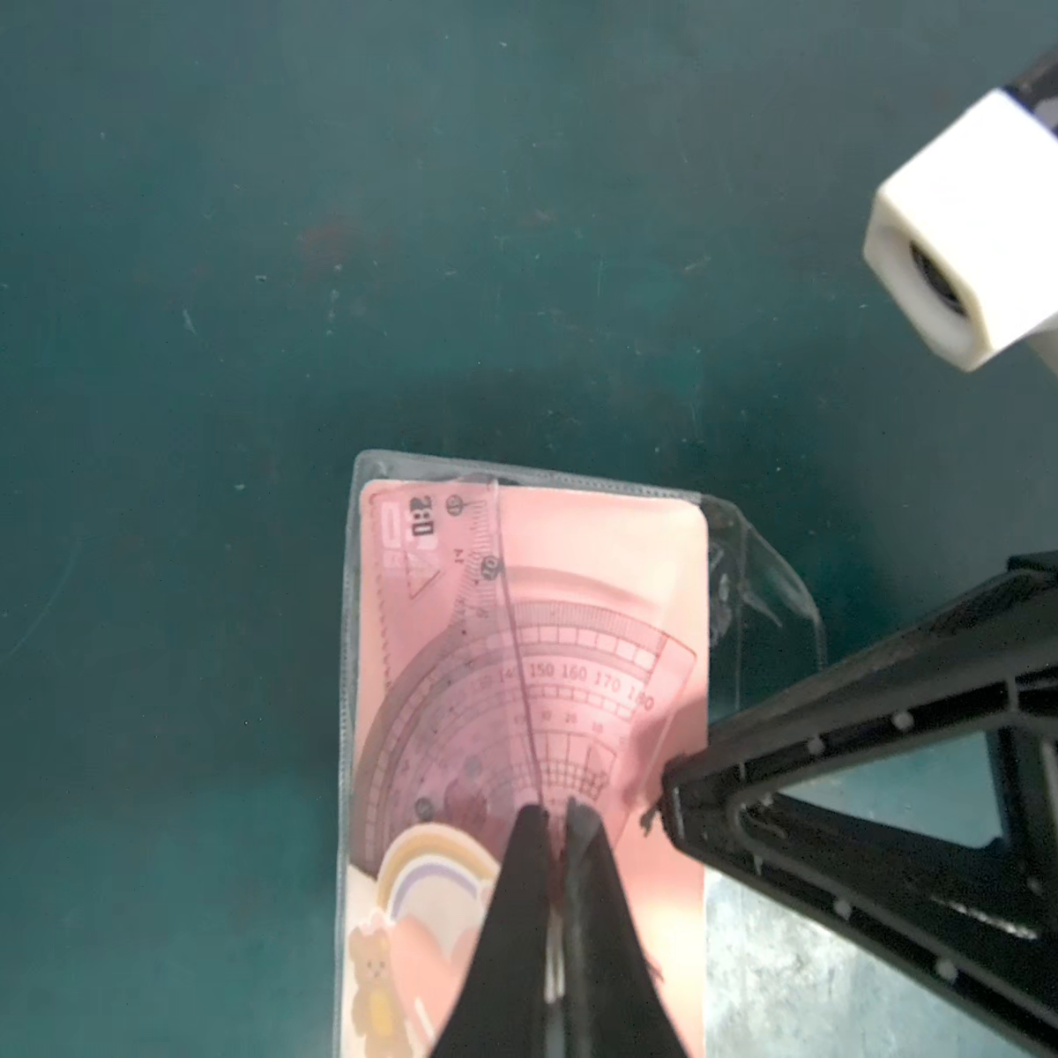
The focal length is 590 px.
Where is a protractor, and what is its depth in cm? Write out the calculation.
Location: (595, 666)
Edges: (387, 695), (627, 800)
Span in the image = √((627 − 387)² + (800 − 695)²) = 262 px
True span ≈ 4.7 cm
Depth = focal length × true span / span in the image = 590 × 4.7 / 262 = 10.6 cm
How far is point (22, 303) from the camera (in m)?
0.155
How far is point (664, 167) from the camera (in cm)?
17.7
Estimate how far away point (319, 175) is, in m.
0.167
